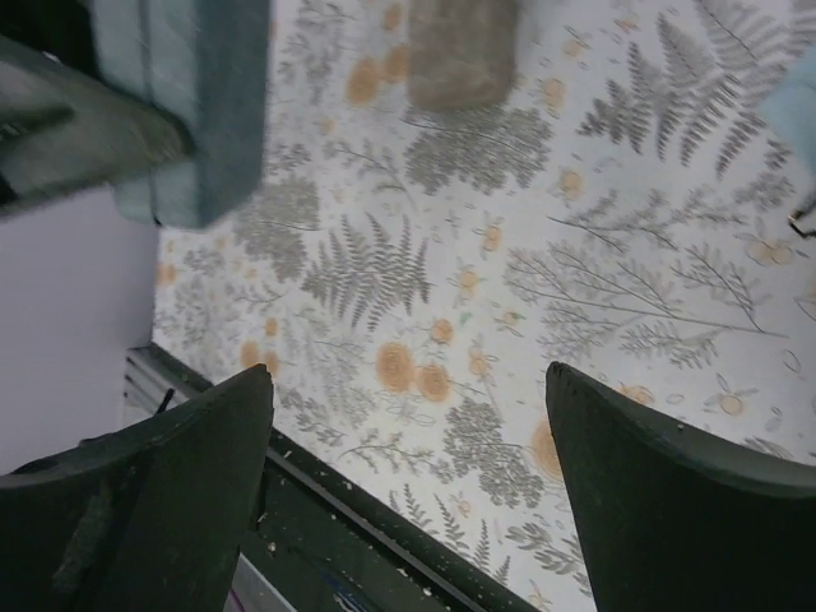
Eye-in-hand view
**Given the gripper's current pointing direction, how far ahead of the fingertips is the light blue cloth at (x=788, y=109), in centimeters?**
13.7

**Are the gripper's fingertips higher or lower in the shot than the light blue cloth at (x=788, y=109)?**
lower

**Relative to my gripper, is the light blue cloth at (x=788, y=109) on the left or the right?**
right

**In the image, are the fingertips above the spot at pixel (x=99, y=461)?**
yes

